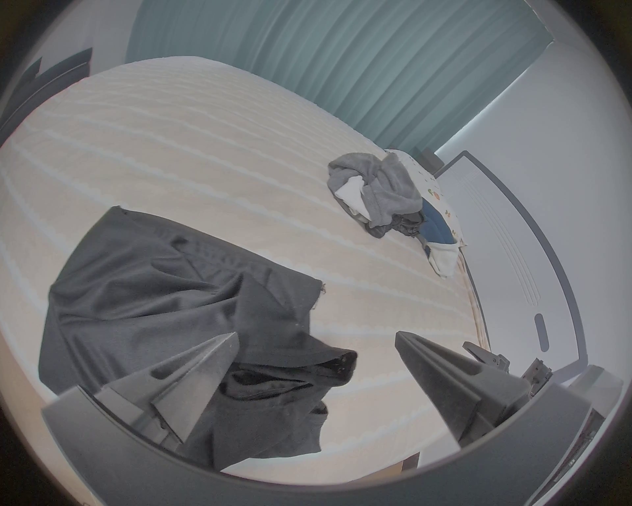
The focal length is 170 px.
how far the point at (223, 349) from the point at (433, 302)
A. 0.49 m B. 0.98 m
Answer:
A
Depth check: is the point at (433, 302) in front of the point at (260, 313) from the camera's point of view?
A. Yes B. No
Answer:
B
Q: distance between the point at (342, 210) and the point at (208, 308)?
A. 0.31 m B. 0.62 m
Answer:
A
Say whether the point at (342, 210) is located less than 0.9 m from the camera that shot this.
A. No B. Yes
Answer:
B
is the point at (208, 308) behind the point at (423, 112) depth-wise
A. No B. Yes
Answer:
A
